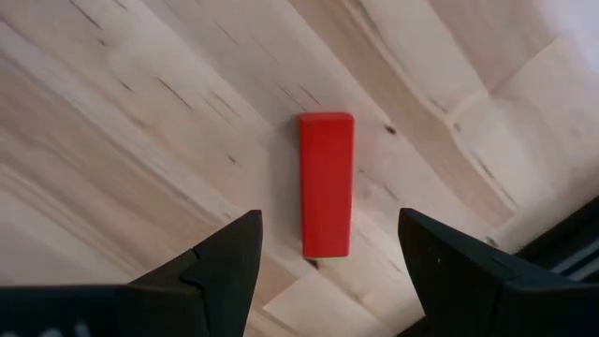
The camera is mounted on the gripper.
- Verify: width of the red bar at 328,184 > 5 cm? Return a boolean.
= false
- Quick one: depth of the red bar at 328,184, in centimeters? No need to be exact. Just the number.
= 15
